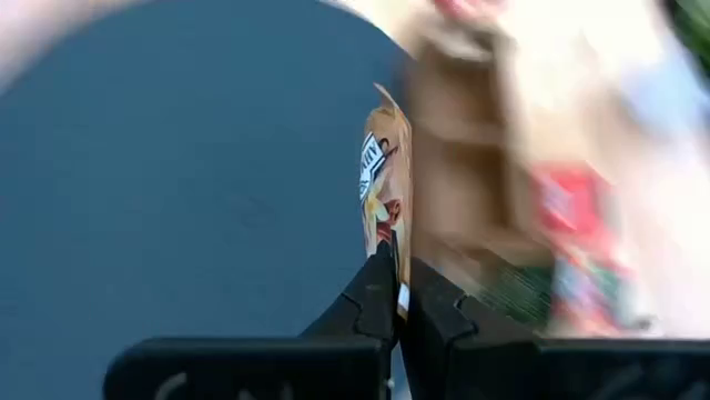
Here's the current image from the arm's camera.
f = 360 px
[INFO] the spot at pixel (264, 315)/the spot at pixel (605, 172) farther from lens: spot at pixel (605, 172)
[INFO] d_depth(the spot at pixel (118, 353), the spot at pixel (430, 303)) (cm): 16.2
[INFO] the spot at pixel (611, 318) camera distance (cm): 30.6
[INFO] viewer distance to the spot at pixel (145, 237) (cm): 25.4
